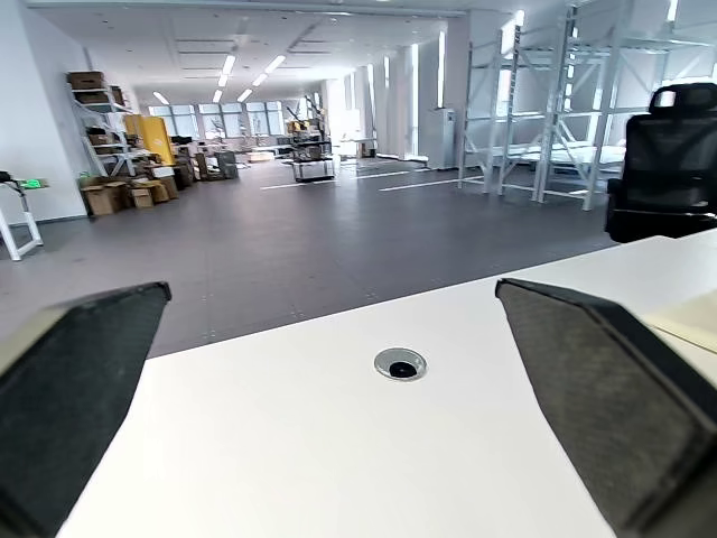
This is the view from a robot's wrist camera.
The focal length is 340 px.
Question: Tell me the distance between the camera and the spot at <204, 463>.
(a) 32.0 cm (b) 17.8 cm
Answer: (a) 32.0 cm

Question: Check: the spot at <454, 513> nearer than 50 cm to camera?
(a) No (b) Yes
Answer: (b) Yes

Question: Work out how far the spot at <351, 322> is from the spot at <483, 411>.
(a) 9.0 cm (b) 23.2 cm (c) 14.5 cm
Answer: (b) 23.2 cm

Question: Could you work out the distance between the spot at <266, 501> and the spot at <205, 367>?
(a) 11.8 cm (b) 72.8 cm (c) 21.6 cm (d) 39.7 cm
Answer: (c) 21.6 cm

